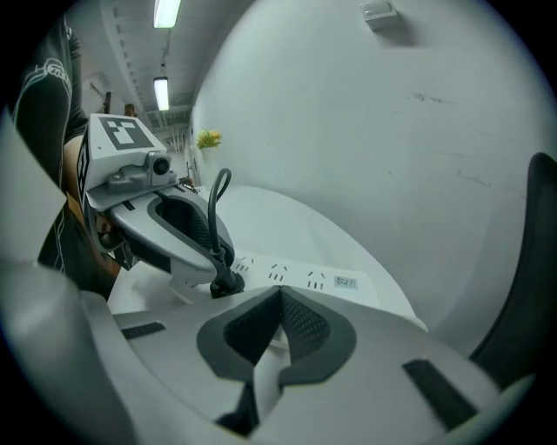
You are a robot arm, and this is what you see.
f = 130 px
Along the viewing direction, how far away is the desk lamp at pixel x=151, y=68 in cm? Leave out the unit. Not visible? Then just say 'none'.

none

Find the white power strip. Give the pixel, then the depth in cm. Not visible? Then just say 'none'.

x=322, y=280, 13.0 cm

What depth would a depth sensor at the camera report for point x=324, y=199 in cm? Leave out the unit.

43.0

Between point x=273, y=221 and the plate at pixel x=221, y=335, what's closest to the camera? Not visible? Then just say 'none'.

none

